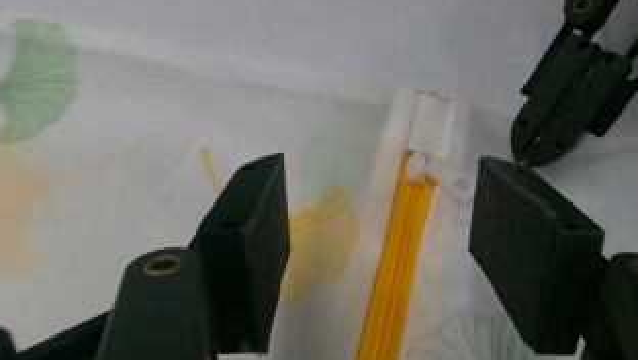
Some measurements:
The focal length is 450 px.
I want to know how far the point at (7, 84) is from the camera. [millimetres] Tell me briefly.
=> Roughly 181 mm.
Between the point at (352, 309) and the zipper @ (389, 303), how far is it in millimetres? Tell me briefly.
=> 11 mm
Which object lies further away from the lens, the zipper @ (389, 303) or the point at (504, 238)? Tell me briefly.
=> It's the zipper @ (389, 303).
